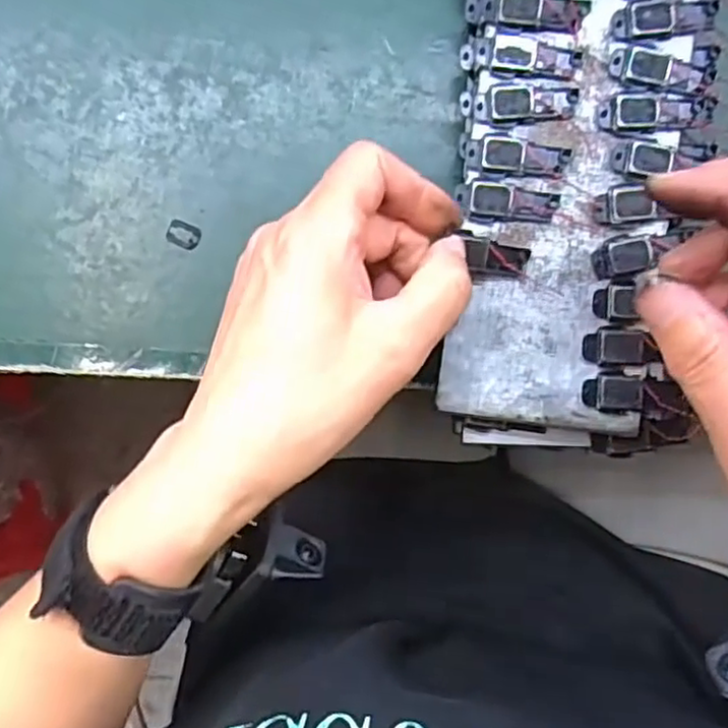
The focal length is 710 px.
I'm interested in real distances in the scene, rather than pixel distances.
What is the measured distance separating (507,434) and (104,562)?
162 millimetres

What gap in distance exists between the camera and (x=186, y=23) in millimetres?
306

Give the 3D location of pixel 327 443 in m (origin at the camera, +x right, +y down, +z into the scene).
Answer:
(-0.012, 0.026, 0.228)

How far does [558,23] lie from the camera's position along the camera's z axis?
10.83 inches

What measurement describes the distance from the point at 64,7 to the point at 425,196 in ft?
0.618

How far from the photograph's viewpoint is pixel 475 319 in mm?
282

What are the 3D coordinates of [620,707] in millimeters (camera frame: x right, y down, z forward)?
(99, 132, 272)

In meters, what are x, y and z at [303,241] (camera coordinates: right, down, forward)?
(-0.019, -0.039, 0.225)

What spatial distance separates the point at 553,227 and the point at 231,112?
0.147 metres

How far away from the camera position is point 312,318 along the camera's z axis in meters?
0.222

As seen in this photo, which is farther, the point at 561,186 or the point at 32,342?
the point at 32,342

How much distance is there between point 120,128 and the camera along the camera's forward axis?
12.20 inches

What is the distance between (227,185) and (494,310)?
0.422 feet

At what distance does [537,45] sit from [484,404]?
0.141m

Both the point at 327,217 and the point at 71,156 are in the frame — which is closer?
the point at 327,217

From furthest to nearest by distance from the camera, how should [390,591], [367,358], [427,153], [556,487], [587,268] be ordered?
[556,487] → [390,591] → [427,153] → [587,268] → [367,358]

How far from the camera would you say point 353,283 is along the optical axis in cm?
23.1

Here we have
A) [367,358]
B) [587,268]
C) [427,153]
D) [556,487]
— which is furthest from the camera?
[556,487]

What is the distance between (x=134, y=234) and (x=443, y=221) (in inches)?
5.50

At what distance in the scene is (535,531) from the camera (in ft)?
1.437

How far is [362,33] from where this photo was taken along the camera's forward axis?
30.7 cm

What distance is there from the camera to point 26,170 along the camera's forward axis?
0.311m

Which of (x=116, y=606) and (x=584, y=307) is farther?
(x=584, y=307)
